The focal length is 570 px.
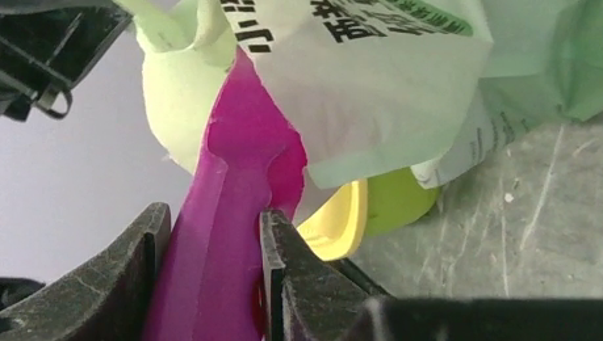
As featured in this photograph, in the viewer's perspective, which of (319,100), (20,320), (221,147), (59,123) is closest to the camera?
(20,320)

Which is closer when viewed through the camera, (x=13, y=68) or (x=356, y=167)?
(x=356, y=167)

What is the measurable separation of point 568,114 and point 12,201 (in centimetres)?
83.7

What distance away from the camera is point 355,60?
193 millimetres

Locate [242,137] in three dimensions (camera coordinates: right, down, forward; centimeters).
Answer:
(-1.8, -1.0, 16.6)

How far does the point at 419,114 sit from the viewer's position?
0.650 ft

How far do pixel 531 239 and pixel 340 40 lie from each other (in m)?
0.224

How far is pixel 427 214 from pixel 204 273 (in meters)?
0.389

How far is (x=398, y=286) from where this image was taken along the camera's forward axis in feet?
1.820

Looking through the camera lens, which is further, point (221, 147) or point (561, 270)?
point (561, 270)

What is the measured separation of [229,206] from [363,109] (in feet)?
0.240

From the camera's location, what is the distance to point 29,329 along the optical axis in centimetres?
6.8

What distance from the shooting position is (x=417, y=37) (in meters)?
0.208

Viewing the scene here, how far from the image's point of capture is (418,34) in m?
0.209

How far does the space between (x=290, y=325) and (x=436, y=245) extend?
41.7 cm

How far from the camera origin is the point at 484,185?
404 mm

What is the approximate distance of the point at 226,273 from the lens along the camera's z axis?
116 mm

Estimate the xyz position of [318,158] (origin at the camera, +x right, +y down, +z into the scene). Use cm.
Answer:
(0.5, -0.4, 18.3)

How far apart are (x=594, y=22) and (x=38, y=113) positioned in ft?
2.642

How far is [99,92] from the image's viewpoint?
0.870 metres

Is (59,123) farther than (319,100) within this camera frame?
Yes

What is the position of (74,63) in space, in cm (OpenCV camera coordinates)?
(-15.0, -7.1, 36.0)

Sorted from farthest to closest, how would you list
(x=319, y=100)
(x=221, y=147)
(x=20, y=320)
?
(x=319, y=100) → (x=221, y=147) → (x=20, y=320)
